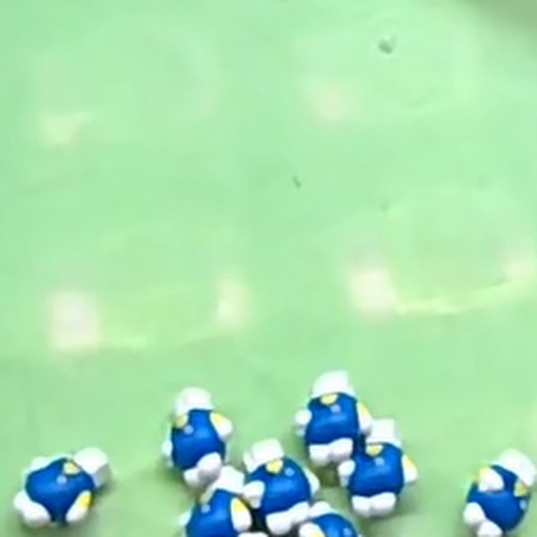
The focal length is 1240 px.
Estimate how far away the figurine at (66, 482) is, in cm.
27.7
